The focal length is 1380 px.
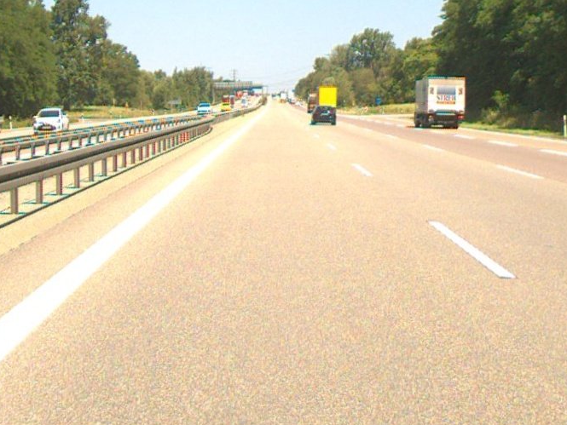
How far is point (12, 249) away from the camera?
14539mm

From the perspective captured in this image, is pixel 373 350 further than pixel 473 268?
No

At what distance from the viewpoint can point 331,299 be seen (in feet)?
36.2

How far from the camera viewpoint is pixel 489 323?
392 inches

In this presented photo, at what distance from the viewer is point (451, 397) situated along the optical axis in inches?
291

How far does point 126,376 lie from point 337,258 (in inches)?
245

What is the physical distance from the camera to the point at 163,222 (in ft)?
58.6

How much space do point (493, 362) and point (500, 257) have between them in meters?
5.73

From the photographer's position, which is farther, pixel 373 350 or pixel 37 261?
pixel 37 261

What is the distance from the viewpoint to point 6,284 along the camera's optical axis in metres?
11.7

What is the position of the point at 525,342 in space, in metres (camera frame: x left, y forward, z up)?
(-1.58, 9.04, -0.81)

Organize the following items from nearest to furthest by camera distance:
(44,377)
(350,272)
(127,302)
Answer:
(44,377) → (127,302) → (350,272)

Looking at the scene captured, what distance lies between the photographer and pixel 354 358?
27.7ft

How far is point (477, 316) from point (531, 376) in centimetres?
220

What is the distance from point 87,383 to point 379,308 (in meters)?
3.36

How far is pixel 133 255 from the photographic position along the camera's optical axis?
14.1 metres

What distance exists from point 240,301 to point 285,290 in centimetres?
73

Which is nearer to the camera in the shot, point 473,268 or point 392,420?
point 392,420

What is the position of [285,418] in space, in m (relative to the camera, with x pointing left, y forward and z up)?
(-0.01, 6.96, -0.97)

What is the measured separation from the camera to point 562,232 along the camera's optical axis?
1710cm

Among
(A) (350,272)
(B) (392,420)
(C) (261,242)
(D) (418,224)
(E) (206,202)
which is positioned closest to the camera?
(B) (392,420)

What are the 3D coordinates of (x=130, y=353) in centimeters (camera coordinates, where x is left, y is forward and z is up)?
(95, 865, -83)

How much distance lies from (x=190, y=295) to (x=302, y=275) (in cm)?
162
